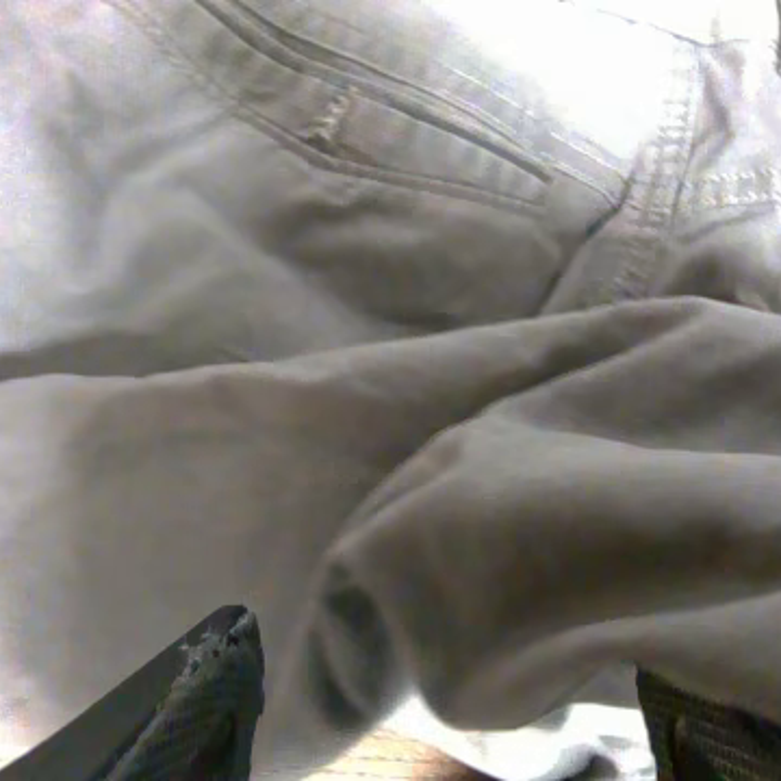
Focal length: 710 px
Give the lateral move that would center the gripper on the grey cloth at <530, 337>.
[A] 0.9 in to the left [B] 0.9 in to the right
[B]
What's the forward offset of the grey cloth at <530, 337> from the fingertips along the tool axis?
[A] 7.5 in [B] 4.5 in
[B]
